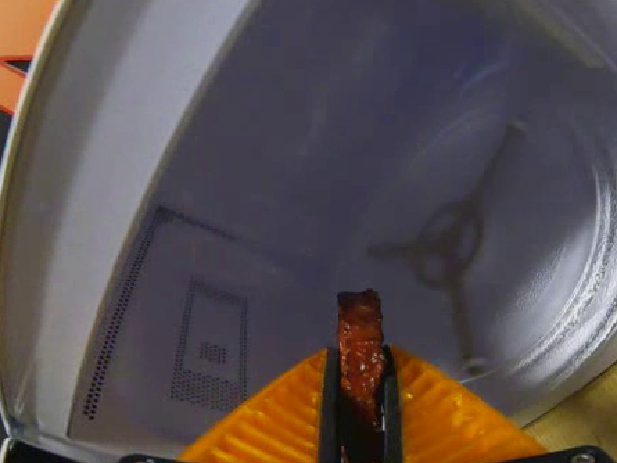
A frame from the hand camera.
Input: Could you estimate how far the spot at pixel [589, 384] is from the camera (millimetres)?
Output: It's about 185 millimetres away.
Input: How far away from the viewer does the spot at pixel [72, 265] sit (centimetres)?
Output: Close to 9 centimetres.
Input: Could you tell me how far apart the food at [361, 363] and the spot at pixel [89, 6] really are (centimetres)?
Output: Best guess: 12 centimetres.
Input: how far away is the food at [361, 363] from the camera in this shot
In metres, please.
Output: Around 0.13 metres.
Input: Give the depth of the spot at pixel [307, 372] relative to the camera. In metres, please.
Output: The depth is 0.13 metres.
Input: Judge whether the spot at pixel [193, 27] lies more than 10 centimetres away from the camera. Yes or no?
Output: no
